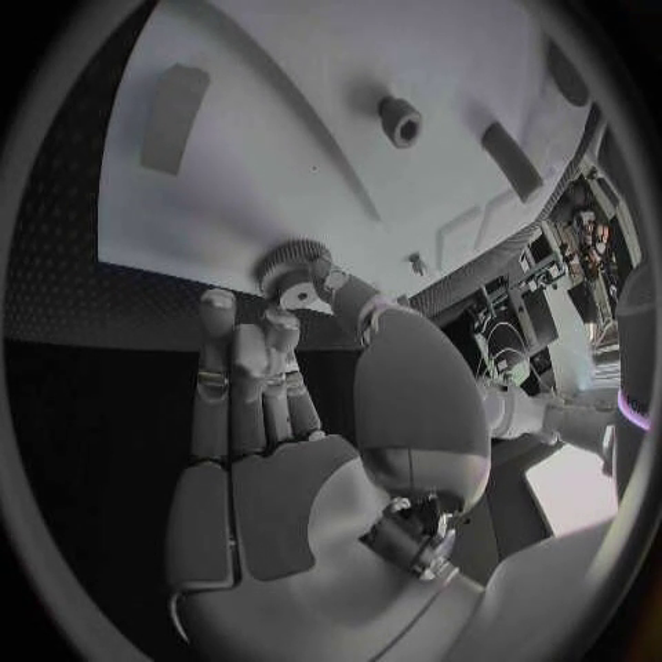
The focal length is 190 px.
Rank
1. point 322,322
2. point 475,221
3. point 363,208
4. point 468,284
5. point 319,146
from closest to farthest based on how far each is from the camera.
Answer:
point 319,146
point 363,208
point 475,221
point 322,322
point 468,284

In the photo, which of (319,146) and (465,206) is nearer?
(319,146)

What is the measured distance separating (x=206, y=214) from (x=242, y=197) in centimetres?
2.1

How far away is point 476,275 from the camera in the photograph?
373 millimetres

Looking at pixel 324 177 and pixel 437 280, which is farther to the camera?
pixel 437 280

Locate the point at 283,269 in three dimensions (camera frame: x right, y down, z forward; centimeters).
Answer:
(-2.9, -3.4, 12.4)

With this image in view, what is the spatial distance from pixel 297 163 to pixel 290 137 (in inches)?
0.48

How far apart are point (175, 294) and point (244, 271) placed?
0.199ft

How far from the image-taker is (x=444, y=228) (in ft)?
0.502

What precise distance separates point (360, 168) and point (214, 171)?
0.066 meters

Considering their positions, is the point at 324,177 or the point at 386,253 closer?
the point at 324,177

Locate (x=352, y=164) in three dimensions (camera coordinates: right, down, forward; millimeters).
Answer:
(12, -58, 69)

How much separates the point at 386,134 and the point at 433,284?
330 mm

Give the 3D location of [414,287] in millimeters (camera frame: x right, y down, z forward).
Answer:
(149, -58, 287)

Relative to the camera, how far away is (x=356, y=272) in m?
0.186

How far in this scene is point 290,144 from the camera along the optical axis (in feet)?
0.211

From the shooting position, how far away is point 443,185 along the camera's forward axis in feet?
0.308

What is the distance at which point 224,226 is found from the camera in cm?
8.9

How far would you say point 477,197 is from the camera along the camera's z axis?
0.118m

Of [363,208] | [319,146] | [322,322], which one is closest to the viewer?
[319,146]

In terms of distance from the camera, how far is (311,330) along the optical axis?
12.25 inches

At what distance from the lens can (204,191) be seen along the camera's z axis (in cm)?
6.7

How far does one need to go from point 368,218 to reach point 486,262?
37.7 cm
